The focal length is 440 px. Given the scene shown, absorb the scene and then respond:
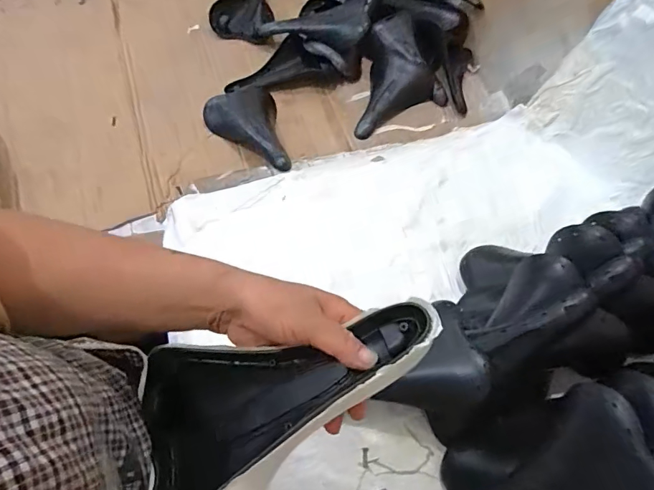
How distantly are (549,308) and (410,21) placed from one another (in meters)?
0.852

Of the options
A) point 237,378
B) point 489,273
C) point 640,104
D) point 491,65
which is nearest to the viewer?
point 237,378

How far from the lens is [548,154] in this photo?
83.2 centimetres

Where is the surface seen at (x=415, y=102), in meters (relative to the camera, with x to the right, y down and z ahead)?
(0.204, -0.327, 1.021)

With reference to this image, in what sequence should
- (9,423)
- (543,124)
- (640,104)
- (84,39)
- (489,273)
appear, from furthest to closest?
(84,39) > (543,124) > (640,104) > (489,273) > (9,423)

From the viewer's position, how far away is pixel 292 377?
0.335 m

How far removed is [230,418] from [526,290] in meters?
0.401

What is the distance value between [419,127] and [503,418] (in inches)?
25.51

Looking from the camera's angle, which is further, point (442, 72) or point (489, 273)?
point (442, 72)

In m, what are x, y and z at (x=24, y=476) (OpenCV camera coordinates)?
(-0.134, 0.102, 0.197)

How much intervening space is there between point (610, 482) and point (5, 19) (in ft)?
4.482

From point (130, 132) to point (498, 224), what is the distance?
72.6 centimetres

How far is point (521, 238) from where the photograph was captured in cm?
74.7

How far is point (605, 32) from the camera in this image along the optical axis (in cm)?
73.9

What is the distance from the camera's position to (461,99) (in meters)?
1.056

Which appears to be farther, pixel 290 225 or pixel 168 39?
pixel 168 39

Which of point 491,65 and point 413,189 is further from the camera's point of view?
point 491,65

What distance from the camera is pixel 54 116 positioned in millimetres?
907

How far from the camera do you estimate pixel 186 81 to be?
100.5 centimetres

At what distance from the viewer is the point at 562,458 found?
0.452 m

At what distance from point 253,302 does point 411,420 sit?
373mm

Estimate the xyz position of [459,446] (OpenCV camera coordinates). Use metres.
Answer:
(0.168, 0.256, 0.564)

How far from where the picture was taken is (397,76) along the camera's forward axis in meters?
1.024
